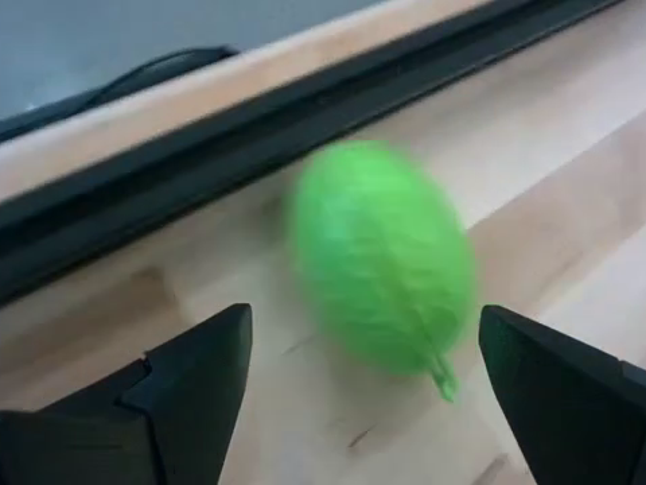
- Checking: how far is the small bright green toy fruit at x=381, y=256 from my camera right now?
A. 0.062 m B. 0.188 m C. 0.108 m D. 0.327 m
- C. 0.108 m
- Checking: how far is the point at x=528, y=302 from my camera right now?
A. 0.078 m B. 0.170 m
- B. 0.170 m
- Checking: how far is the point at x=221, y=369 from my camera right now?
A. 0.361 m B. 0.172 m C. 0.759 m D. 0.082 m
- D. 0.082 m
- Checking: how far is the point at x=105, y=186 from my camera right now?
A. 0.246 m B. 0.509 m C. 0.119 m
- C. 0.119 m
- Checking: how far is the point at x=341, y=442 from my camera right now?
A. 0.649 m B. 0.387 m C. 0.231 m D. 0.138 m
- D. 0.138 m
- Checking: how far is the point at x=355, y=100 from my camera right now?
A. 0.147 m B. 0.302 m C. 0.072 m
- A. 0.147 m
